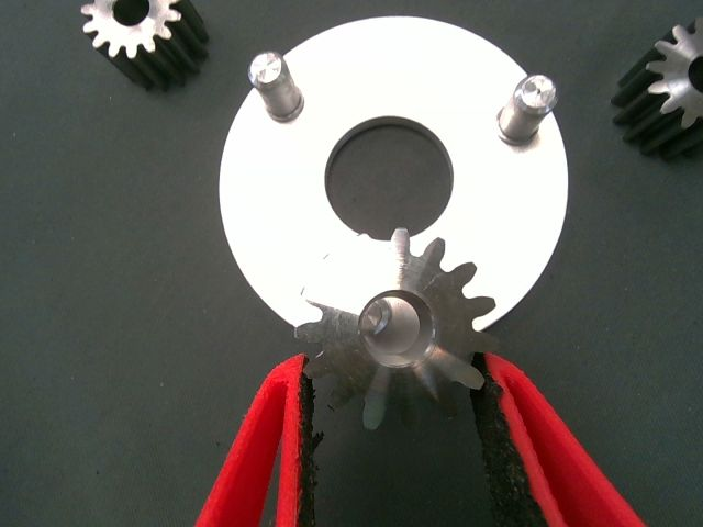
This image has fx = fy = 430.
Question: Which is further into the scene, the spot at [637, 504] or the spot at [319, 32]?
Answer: The spot at [319, 32]

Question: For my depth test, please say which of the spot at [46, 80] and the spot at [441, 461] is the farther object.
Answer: The spot at [46, 80]

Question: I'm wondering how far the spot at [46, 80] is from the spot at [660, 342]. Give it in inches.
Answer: Approximately 11.0 inches

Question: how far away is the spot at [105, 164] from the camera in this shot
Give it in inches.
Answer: Approximately 7.1 inches

